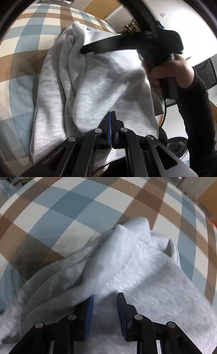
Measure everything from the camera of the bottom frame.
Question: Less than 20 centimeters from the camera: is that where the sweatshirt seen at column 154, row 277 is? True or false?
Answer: True.

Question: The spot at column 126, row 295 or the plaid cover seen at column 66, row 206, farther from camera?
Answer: The plaid cover seen at column 66, row 206, I'd say.

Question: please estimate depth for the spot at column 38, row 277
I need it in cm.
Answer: Looks like 12.1 centimeters.

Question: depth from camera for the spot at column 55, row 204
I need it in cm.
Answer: That's 17.8 centimeters.

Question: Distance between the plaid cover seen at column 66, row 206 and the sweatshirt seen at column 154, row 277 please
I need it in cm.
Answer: That's roughly 20.0 centimeters.

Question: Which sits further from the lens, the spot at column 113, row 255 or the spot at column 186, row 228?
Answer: The spot at column 186, row 228 lies farther out.

